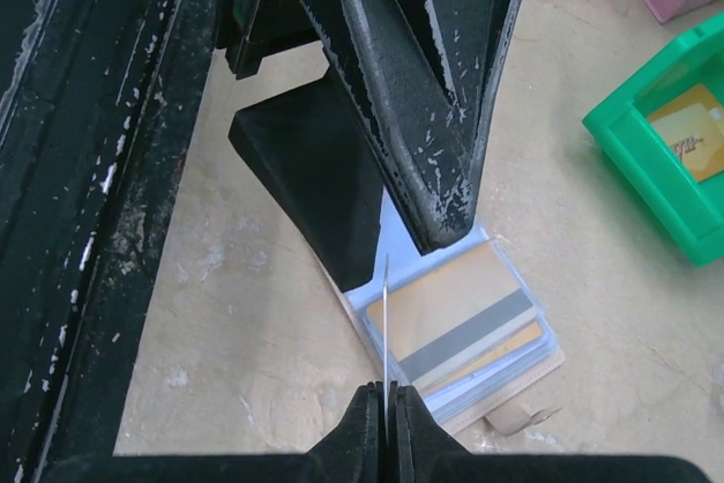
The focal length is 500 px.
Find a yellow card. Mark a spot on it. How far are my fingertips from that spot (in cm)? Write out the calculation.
Where the fingertips would meet: at (387, 406), depth: about 14.6 cm
Yellow card: at (687, 129), depth: about 36.5 cm
Forward = object depth - fingertip depth = 36.5 - 14.6 = 21.9 cm
Right of the fingertips: about 21.7 cm
Down from the fingertips: about -14.8 cm
Distance = sqrt(forward^2 + right^2 + down^2) = sqrt(21.9^2 + 21.7^2 + (-14.8)^2) = 34.2 cm
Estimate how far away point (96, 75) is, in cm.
29.5
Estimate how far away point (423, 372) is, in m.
0.269
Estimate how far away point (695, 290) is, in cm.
33.8
